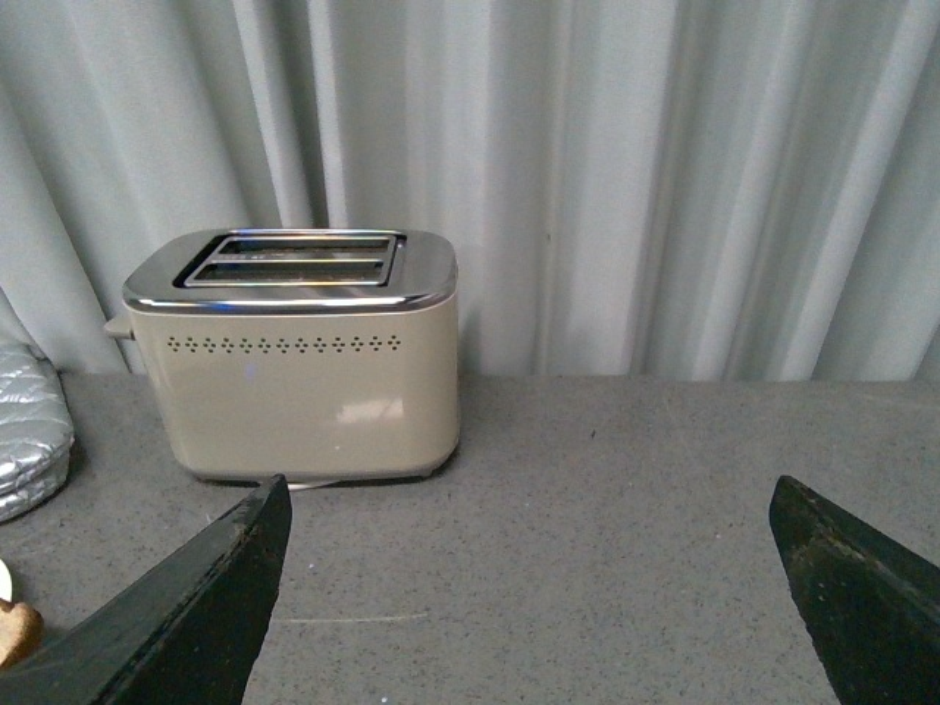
* **claw tip to the toaster distance:** 36.4cm
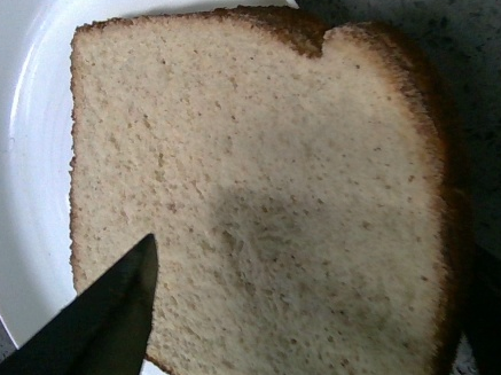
* **claw tip to the bread distance:** 1.4cm
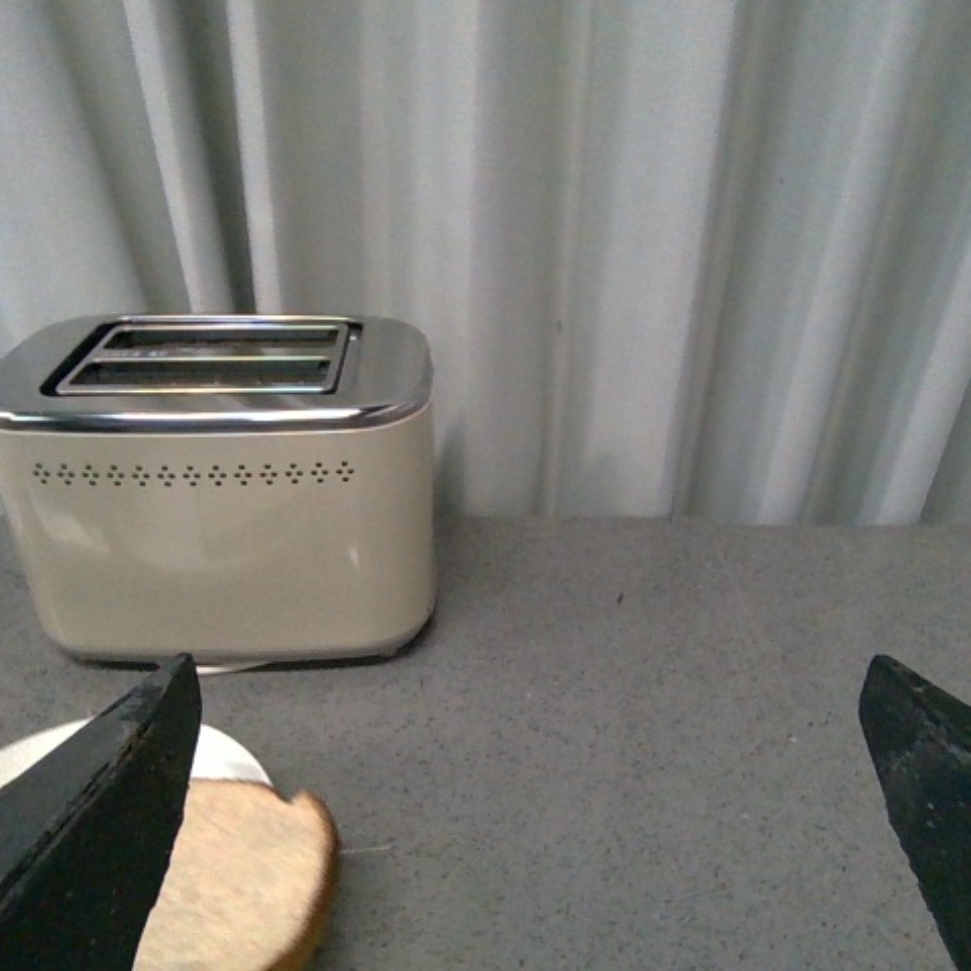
* **claw tip to the bread distance:** 29.0cm
